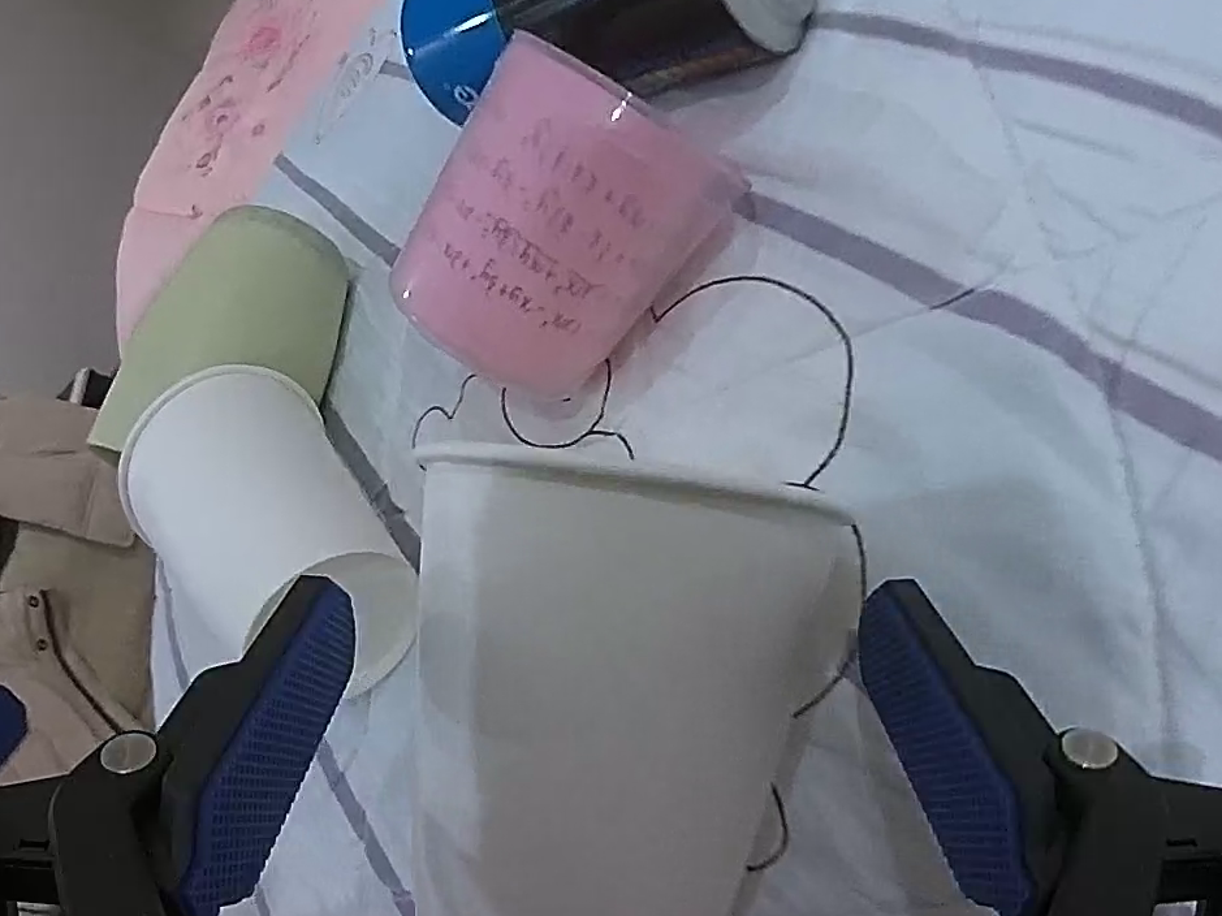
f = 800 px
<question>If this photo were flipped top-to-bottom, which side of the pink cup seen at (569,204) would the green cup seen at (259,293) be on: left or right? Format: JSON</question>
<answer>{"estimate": "left"}</answer>
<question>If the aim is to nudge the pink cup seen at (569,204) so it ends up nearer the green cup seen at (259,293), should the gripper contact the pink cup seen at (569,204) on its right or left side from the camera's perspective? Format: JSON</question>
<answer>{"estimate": "right"}</answer>
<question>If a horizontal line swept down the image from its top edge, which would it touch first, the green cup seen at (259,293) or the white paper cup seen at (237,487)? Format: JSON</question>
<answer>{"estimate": "the green cup"}</answer>
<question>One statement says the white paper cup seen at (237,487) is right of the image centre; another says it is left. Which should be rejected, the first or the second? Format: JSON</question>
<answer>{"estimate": "the first"}</answer>
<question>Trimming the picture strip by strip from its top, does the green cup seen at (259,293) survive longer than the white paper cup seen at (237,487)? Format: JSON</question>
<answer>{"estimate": "no"}</answer>
